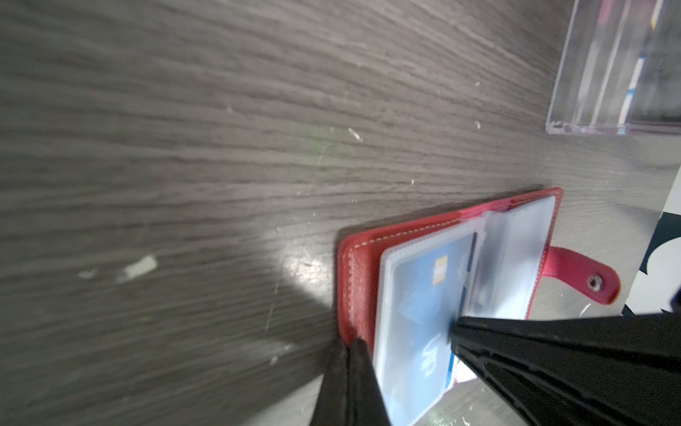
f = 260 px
closer to viewer pixel (239, 313) vs the blue card at (419, 308): Pixel (239, 313)
range the card holder at (361, 276) to pixel (526, 361): 0.070 meters
pixel (568, 399) observed depth: 0.095 meters
